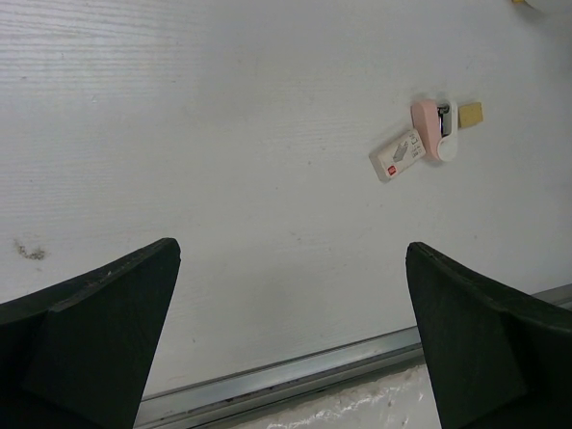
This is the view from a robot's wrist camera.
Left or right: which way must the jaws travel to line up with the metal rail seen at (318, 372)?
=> right
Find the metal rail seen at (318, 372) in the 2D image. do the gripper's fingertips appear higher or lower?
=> higher
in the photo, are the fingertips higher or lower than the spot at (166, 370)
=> higher
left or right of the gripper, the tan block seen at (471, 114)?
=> right
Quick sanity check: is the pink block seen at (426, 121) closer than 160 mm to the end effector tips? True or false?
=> false
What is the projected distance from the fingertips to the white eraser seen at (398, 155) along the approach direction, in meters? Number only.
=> 0.194
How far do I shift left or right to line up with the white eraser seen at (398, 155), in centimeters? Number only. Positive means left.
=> -9.8
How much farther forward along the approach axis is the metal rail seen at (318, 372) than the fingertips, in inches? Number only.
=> 1.3
